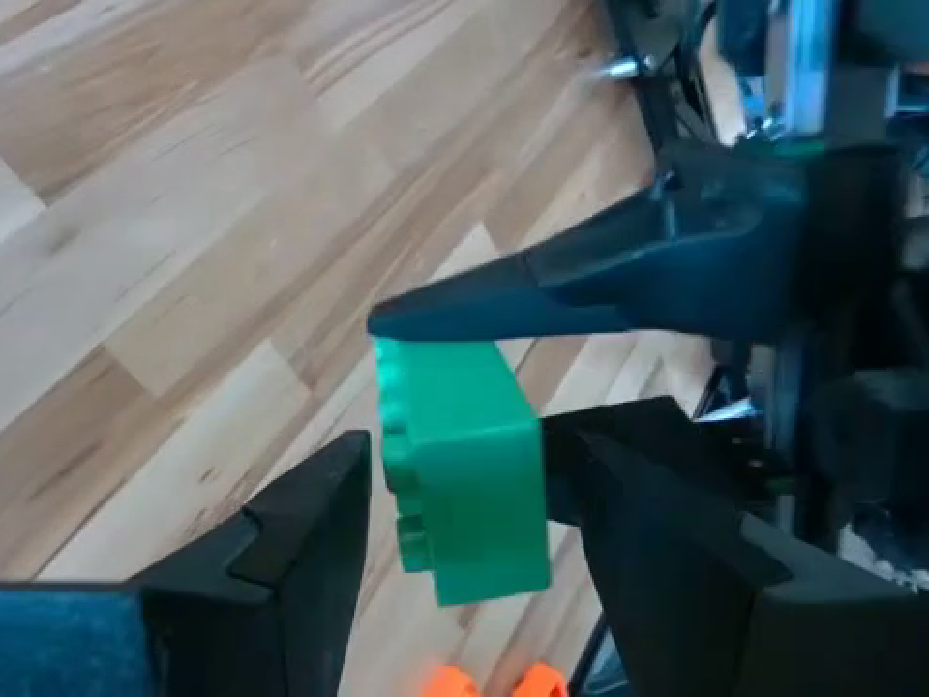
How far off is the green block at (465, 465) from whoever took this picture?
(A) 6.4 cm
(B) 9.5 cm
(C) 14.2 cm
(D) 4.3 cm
B
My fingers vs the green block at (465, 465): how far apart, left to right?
Left: 0.4 cm
